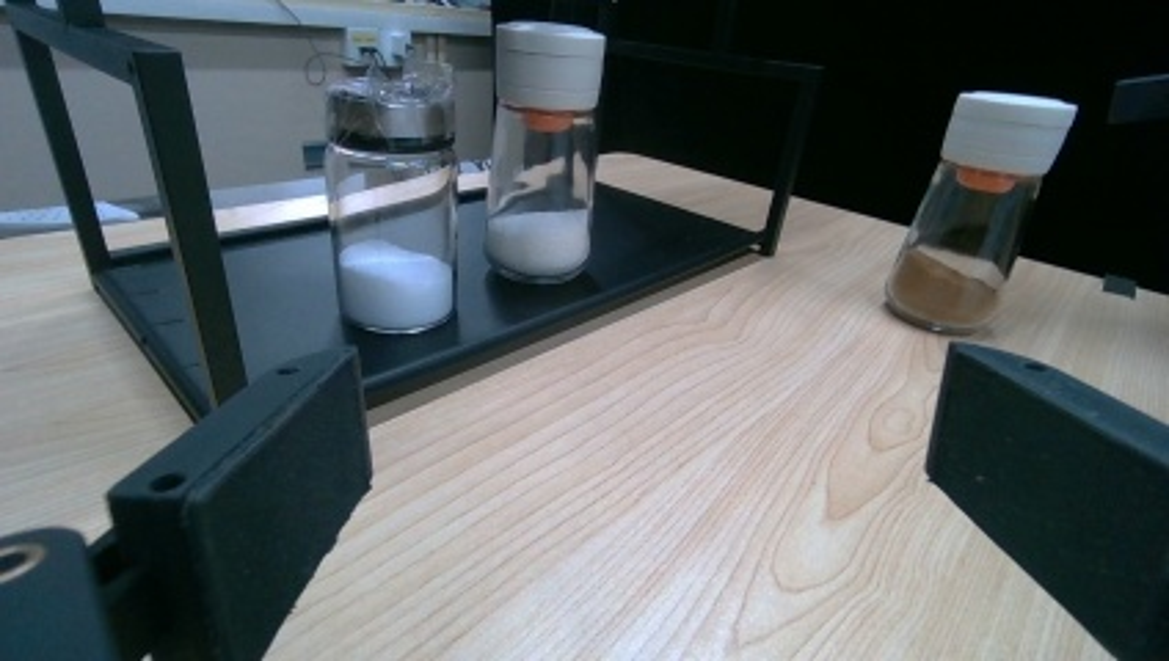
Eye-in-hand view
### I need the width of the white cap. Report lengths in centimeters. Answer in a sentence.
From the image, the width of the white cap is estimated at 3.8 cm.

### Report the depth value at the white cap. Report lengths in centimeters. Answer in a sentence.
The range from the camera to the white cap is 32.6 cm.

